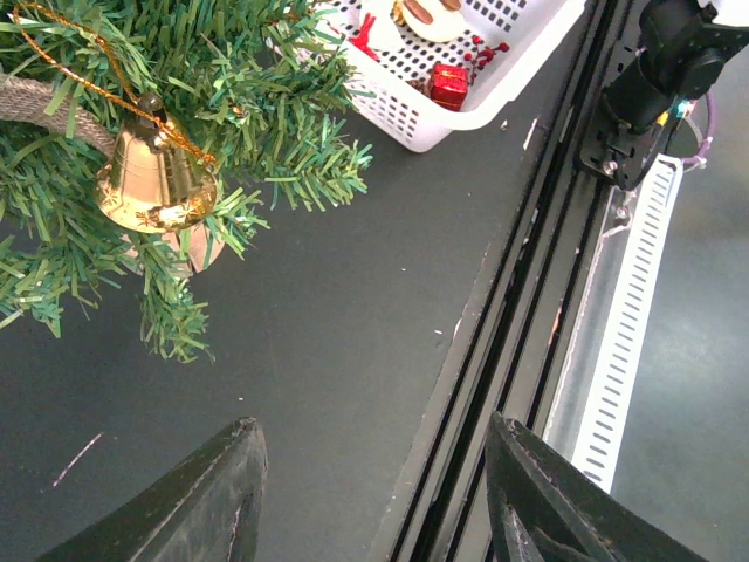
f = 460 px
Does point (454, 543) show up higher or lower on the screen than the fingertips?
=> lower
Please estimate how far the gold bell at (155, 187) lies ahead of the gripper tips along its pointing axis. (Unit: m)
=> ~0.062 m
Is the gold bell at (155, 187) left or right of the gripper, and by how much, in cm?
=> 6.7 cm left
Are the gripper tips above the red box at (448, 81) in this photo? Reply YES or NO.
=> NO
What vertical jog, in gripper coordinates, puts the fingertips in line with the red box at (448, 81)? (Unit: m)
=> 0.057 m up
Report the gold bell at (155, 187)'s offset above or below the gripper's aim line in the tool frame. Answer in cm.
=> 3.8 cm up
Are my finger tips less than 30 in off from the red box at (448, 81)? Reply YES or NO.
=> YES
